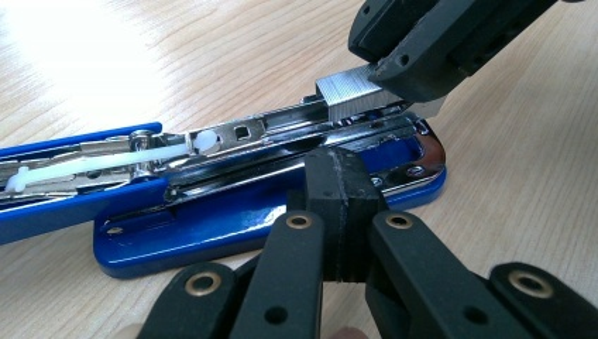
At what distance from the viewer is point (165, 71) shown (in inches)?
6.44

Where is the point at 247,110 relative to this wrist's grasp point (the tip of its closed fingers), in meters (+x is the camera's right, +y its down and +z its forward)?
(-0.035, -0.031, 0.038)

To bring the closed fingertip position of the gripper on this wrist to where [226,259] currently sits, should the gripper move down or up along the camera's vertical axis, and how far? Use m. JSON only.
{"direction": "down", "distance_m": 0.029}

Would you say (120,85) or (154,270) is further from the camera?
(120,85)

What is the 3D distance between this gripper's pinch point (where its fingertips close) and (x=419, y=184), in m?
0.035

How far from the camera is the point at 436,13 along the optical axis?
74mm

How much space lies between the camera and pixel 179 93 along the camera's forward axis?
0.505ft

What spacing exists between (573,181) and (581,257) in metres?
0.037

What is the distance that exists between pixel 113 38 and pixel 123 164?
0.128 metres

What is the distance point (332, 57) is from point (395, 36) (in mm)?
84

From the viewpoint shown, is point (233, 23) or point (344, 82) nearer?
point (344, 82)

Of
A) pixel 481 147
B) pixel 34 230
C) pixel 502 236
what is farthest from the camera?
pixel 481 147

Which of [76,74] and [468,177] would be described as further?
[76,74]

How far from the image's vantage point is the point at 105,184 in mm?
88

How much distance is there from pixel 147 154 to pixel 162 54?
4.07 inches

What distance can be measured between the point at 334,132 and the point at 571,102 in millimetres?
146

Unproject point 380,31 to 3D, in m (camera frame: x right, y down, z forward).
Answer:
(0.025, -0.042, 0.094)

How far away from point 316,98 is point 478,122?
3.71 inches

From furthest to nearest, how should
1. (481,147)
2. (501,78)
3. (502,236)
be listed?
1. (501,78)
2. (481,147)
3. (502,236)

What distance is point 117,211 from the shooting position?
91mm

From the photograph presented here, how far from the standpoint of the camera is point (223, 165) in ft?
0.320

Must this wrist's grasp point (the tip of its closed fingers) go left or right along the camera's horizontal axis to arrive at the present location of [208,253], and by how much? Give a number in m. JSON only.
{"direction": "left", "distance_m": 0.041}

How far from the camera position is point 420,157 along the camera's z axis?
11.7 cm

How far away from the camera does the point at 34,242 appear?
0.109 metres

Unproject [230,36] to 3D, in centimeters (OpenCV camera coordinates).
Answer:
(-4.1, -8.1, 18.4)

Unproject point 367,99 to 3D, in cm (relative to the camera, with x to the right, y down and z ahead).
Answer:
(2.2, -2.2, 9.8)

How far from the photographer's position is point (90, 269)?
0.341ft
